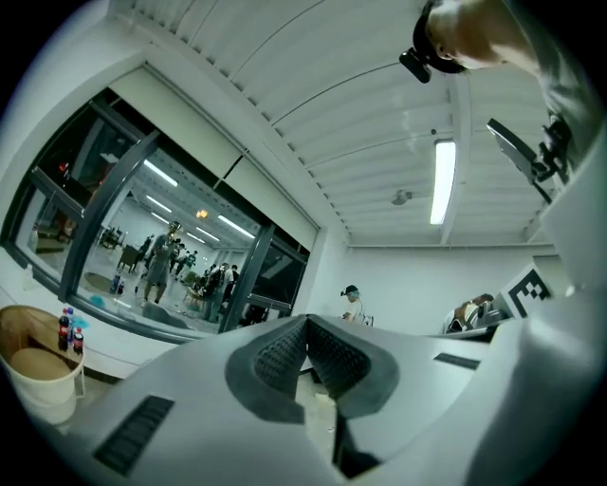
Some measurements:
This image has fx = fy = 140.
* **viewer distance to the spot at pixel (x=308, y=146) (metres):** 1.54
* **dist the spot at pixel (x=407, y=298) to the spot at pixel (x=260, y=305) (metres):** 2.46
* **the spot at pixel (x=275, y=267) camera depth (metres):** 1.95
* **depth reading for the spot at pixel (x=407, y=298) (metres):** 2.15
* **measured depth of the spot at pixel (x=260, y=230) (metres):** 1.94
* **camera proximity the spot at pixel (x=215, y=162) vs the spot at pixel (x=260, y=305):** spot at pixel (x=215, y=162)
* **distance between the spot at pixel (x=260, y=230) and the spot at pixel (x=215, y=162) (metres):** 1.02
* **the spot at pixel (x=285, y=265) depth from viewpoint (metres):** 2.10
